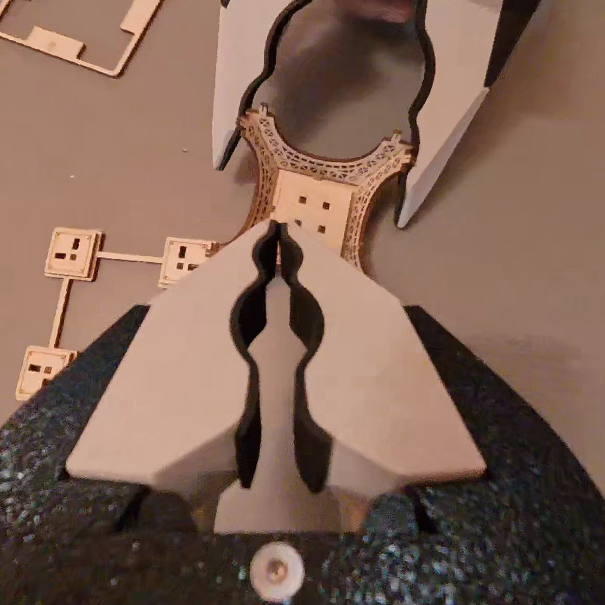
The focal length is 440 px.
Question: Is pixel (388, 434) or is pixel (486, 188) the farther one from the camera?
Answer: Pixel (486, 188)

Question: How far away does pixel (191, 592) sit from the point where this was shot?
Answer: 2.0 inches

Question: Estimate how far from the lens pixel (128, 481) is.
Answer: 2.5 inches

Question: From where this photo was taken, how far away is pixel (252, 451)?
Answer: 3.1 inches

